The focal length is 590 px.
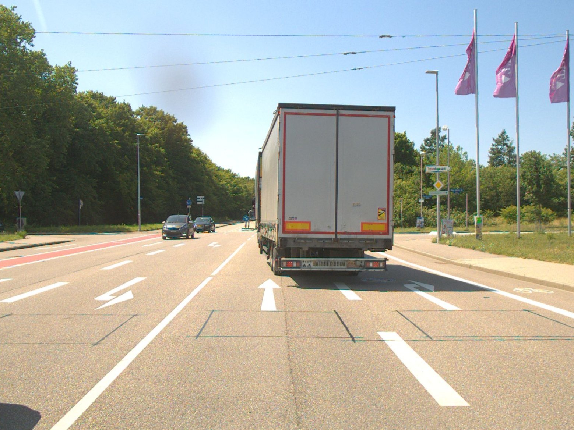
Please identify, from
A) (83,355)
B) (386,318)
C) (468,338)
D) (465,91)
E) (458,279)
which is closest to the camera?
(83,355)

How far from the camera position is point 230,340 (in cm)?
721

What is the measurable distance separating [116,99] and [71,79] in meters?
17.5

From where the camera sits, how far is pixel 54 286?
1238 centimetres

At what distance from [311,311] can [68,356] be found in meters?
4.09

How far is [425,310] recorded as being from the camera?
9.47 meters

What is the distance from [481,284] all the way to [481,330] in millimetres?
5875

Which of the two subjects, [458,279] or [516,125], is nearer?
[458,279]

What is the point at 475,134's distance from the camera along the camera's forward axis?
32.7 m

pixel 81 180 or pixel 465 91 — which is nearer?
pixel 465 91

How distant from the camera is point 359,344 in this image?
22.9 feet

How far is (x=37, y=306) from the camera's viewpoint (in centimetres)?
969

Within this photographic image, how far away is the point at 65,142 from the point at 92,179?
1111 cm

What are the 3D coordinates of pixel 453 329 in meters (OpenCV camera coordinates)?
(2.25, 1.47, 8.03)

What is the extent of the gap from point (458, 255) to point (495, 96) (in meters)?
15.9

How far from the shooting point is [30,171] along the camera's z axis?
5959 cm

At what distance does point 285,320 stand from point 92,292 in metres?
4.86

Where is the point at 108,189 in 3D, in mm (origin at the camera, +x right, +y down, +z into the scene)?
(-21932, -2964, 73100)

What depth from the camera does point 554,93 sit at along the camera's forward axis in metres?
36.9

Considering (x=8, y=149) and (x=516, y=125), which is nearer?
(x=516, y=125)

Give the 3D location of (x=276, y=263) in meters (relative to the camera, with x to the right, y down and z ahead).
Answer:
(-0.28, 1.21, 15.45)

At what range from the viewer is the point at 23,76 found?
5452 centimetres

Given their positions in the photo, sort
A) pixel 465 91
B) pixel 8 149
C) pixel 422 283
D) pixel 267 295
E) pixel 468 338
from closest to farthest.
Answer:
pixel 468 338
pixel 267 295
pixel 422 283
pixel 465 91
pixel 8 149
